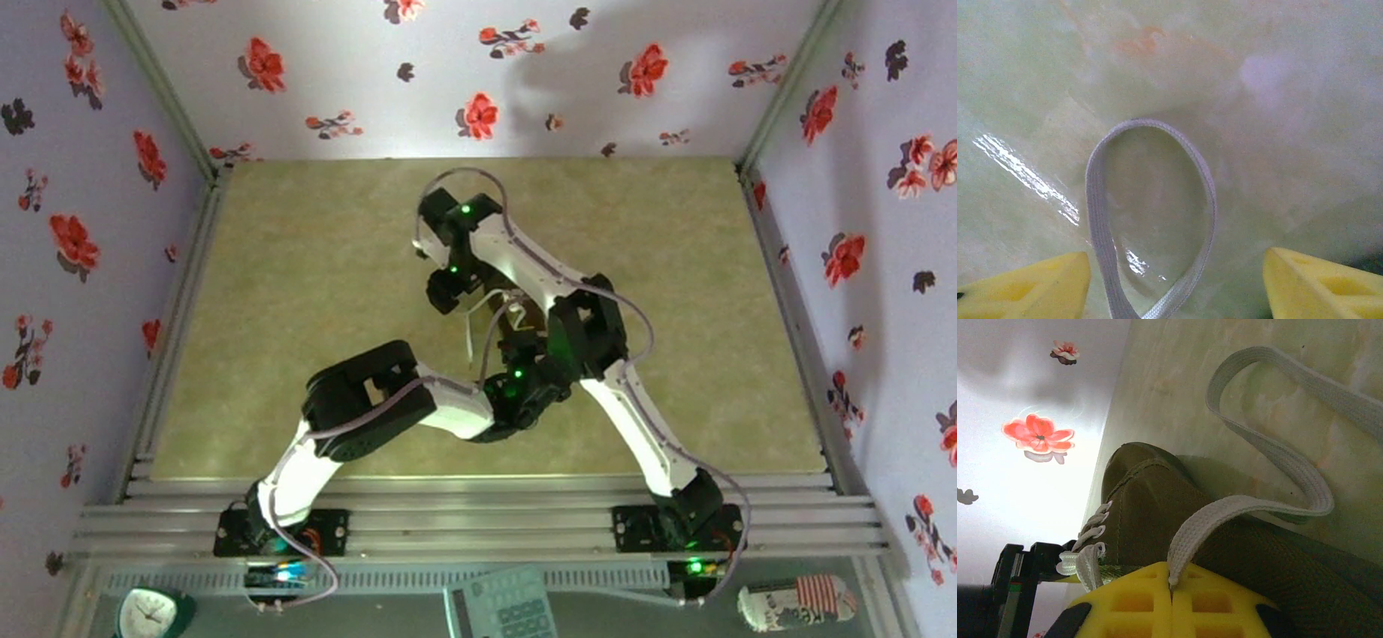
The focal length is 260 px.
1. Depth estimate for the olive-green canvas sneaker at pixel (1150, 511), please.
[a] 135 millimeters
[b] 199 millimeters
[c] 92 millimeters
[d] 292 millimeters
a
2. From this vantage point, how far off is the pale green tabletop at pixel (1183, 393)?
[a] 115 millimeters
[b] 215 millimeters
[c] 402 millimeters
b
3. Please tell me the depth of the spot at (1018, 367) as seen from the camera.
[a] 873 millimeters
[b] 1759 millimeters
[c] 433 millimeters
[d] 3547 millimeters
c
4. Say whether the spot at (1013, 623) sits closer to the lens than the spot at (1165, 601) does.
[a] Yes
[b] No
b
